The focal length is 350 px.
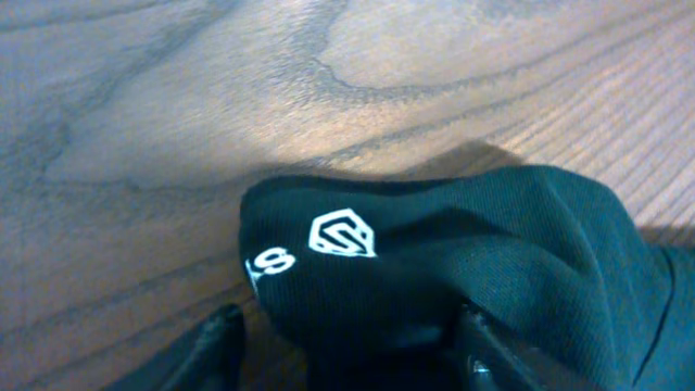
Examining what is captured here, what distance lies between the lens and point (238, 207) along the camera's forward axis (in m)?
0.109

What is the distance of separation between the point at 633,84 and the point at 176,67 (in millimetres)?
213

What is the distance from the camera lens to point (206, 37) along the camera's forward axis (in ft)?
0.396

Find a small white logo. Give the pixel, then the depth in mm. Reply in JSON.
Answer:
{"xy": [342, 236], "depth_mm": 95}

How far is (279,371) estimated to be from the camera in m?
0.101

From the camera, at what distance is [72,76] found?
106 mm

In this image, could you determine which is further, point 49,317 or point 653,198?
point 653,198

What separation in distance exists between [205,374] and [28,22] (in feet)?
0.385

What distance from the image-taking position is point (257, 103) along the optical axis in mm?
120

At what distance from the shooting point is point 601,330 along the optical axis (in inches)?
3.30

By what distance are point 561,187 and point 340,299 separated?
0.078 meters

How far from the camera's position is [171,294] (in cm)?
9.8

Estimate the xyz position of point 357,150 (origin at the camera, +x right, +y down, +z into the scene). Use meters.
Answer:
(0.003, -0.016, 0.126)

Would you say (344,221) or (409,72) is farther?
(409,72)

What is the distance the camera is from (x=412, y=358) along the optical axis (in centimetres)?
8.9

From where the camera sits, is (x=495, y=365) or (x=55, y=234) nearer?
(x=495, y=365)

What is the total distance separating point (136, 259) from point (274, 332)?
0.044 m

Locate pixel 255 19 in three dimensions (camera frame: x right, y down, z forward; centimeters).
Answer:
(-3.4, -6.5, 12.8)
